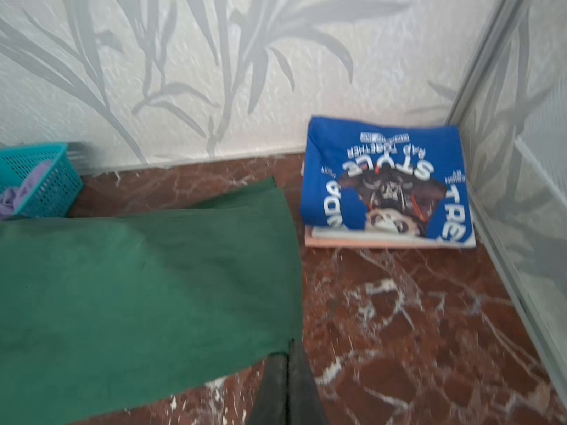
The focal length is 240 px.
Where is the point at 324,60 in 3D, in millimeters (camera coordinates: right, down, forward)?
(82, -288, 486)

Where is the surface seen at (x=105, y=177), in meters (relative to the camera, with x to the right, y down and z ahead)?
(-0.488, -0.089, 0.661)

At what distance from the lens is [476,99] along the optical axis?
502 mm

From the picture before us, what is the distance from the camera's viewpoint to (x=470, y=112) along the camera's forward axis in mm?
524

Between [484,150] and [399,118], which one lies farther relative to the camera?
[399,118]

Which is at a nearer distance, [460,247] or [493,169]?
[460,247]

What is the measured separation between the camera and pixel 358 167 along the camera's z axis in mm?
457

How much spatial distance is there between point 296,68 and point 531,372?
595 mm

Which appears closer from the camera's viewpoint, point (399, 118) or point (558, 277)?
point (558, 277)

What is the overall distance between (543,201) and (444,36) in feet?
1.05

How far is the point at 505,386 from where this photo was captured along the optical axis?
31.1 cm

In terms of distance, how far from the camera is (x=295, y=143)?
640 millimetres

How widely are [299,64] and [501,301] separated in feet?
1.73

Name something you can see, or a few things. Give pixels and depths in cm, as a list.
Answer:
- peach t-shirt [358, 243]: 43.0 cm
- royal blue t-shirt [387, 176]: 43.9 cm

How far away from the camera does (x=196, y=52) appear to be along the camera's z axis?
0.48 m

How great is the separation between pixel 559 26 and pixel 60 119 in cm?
98.2

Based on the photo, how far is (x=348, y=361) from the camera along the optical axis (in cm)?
35.0

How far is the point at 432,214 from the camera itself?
39.0 centimetres
